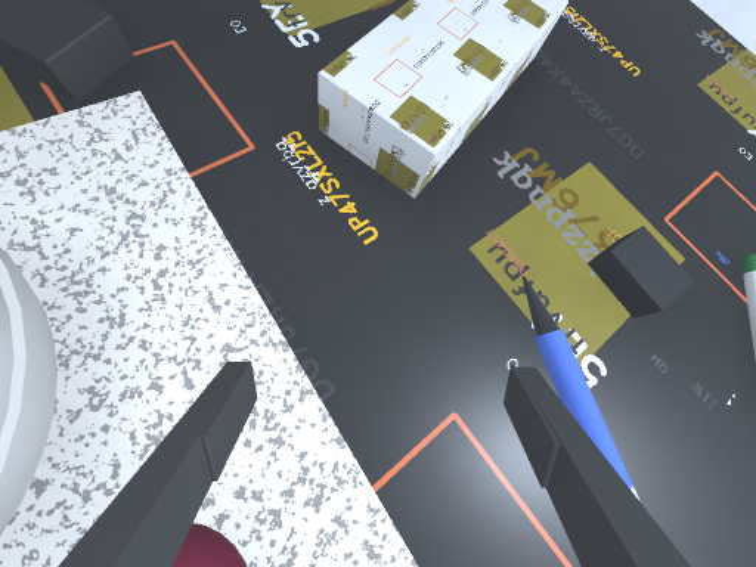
right of the claw: the marker near x=572, y=381? Yes
Which one are the fingertips closer to: the box near x=428, y=80 or point x=578, y=22? box near x=428, y=80
Before grasping the block near x=641, y=273, should you move the gripper right? Yes
Can you confirm the jaws are lined up with point x=347, y=471 to within 40 millimetres? No
In the wrist camera image, does the gripper need to move up or down to point straight at point x=266, y=397? down
In the gripper's frame of reference, is the block near x=641, y=273 up or down from the jaws' axis, and how much, in millimeters? Roughly is fine. 9 up
What's the forward offset of the block near x=641, y=273 from the fingertips along the tool axis, in millimeters? Roughly is fine. Leave out the unit. 89
